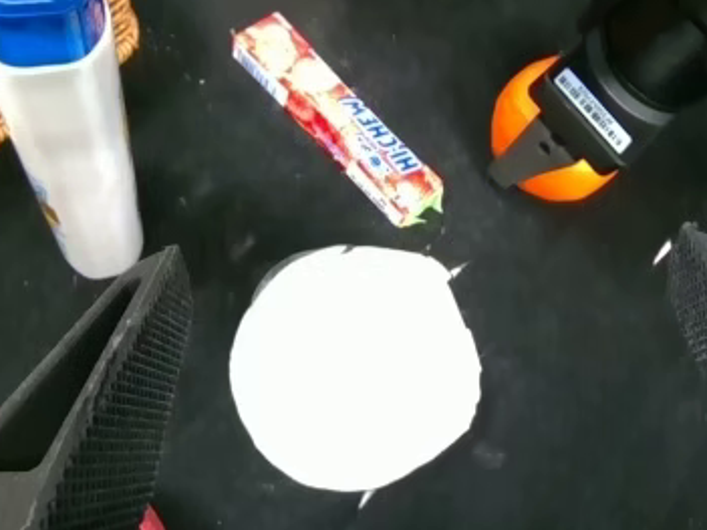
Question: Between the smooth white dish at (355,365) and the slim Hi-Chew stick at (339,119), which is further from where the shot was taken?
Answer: the slim Hi-Chew stick

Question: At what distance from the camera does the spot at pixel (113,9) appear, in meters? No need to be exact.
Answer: about 0.30 meters

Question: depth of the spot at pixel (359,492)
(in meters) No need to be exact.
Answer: about 0.28 meters

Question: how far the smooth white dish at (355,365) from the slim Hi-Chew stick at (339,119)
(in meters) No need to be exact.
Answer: about 0.13 meters

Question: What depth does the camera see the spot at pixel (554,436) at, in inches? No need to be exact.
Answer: about 12 inches

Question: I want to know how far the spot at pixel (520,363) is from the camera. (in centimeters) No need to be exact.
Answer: about 32 centimeters

